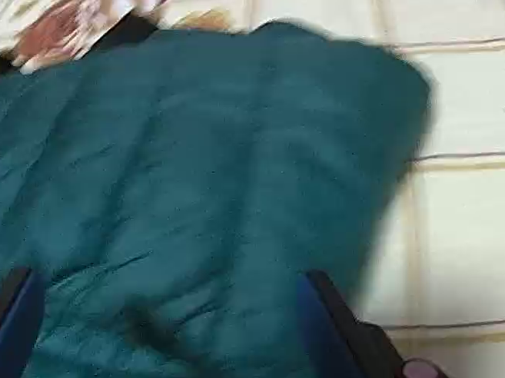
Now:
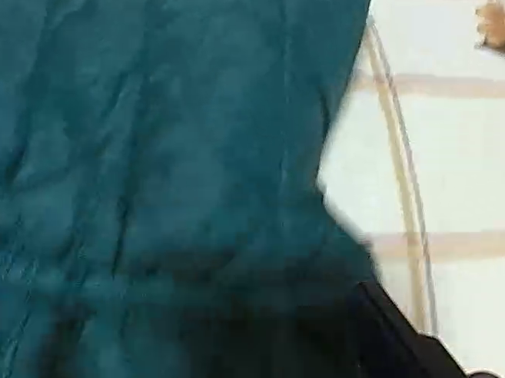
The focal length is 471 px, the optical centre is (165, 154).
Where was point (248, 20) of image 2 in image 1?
[254, 143]
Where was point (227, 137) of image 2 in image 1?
[226, 259]
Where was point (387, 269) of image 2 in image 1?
hidden
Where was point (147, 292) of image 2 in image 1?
[171, 372]
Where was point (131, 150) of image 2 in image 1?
[151, 270]
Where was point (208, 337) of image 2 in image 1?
out of view
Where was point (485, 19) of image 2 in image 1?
out of view
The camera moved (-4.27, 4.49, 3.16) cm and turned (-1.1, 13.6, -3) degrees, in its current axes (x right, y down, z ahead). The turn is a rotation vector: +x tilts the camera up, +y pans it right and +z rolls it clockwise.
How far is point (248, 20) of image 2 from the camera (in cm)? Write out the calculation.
In image 1: (254, 143)
Lens distortion: too large to triangulate
Depth ≈ 17.9 cm
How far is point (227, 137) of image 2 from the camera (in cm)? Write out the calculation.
In image 1: (226, 259)
Lens distortion: small
Without the rotation = (226, 259) rotated by (1.1, -13.6, 3) degrees = (108, 250)
Parallax in x = 108 − 227 = -119 px
Pixels from centre = 108 − 165 = -57 px
Depth = (focal length × move right − pixels from centre × move ahead) / parallax = (471 × (-4.27) − (-57) × 3.16) / (-119) = (-2011.17 − (-180.12)) / (-119) = -1831.05 / (-119) = 15.4 cm
